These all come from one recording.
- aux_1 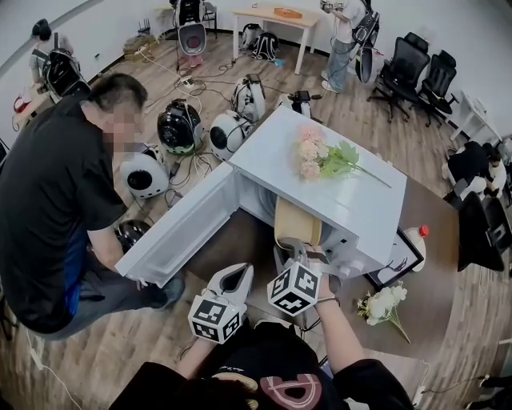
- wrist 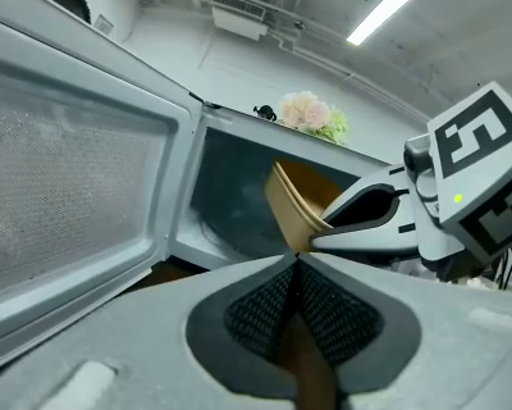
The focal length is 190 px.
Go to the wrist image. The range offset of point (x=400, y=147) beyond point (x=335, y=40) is 96 cm.
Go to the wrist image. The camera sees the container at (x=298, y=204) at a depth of 21 cm.
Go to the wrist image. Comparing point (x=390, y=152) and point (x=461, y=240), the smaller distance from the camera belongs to point (x=461, y=240).
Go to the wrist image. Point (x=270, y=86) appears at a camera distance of 309 cm.
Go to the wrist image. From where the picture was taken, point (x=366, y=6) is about 159 cm away.
